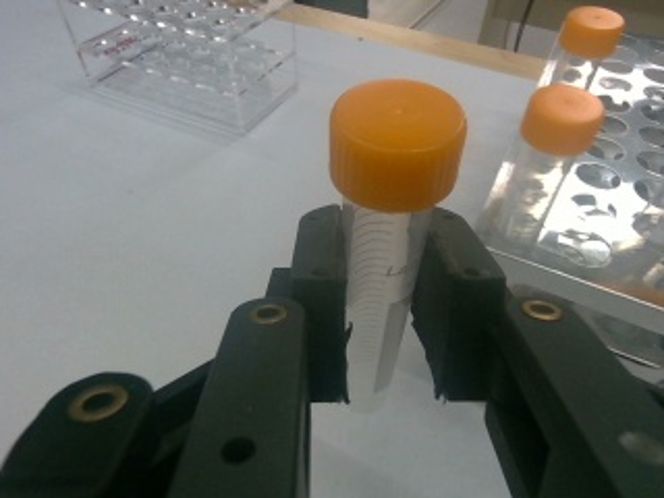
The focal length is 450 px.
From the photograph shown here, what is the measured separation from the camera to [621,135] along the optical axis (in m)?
0.209

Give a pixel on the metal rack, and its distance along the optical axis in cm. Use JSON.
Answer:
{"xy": [654, 125], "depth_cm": 21.7}

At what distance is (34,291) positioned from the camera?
0.767 ft

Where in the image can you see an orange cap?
(397, 146)

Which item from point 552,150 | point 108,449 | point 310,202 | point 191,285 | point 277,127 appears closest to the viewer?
point 108,449

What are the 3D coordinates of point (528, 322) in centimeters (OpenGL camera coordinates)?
(3.1, -1.1, -6.9)

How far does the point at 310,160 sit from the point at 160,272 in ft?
0.417

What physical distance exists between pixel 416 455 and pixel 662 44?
0.979ft

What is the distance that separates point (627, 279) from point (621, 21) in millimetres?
96

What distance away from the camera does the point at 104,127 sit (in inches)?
13.27

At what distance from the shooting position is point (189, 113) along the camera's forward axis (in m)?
0.352

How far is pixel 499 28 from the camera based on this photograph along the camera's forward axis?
4.657 ft

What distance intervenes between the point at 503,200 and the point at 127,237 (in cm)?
20.4

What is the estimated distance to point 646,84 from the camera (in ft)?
0.806

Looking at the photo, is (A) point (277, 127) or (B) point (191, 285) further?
(A) point (277, 127)

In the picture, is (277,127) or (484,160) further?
(277,127)

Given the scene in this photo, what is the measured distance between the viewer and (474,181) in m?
0.301

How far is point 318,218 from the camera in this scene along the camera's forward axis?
9.7 cm

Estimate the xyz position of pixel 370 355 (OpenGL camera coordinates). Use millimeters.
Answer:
(9, -24, -103)
